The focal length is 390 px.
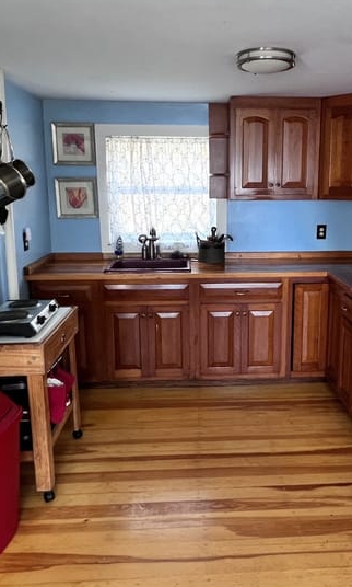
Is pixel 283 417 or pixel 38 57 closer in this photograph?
pixel 38 57

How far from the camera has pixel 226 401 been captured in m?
2.91

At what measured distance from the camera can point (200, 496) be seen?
2103mm

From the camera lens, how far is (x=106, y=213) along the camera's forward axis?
320 cm

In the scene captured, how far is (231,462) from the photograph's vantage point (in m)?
2.33

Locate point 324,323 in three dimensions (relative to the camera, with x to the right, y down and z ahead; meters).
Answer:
(1.09, 0.21, 2.89)

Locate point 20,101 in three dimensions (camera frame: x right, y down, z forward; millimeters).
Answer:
(-1069, -1323, 2589)

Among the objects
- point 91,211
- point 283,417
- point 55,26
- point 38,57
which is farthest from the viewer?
point 91,211

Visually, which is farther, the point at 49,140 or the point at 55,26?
the point at 49,140

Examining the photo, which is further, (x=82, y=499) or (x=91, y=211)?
(x=91, y=211)

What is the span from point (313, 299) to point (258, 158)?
3.68 ft

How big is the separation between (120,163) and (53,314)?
1.49 m

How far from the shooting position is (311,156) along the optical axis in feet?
9.25

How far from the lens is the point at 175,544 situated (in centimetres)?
185

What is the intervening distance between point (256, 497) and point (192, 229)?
195cm

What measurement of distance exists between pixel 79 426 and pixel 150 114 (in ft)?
7.61

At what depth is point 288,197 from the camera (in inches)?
114

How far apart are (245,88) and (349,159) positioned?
928 millimetres

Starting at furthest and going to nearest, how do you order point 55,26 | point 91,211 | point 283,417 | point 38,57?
1. point 91,211
2. point 283,417
3. point 38,57
4. point 55,26

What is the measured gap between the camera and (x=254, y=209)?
319 cm

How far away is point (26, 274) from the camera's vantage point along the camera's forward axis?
9.15ft

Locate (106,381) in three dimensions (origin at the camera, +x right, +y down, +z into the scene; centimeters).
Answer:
(-52, 64, 307)

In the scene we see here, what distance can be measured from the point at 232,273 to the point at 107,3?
6.25ft
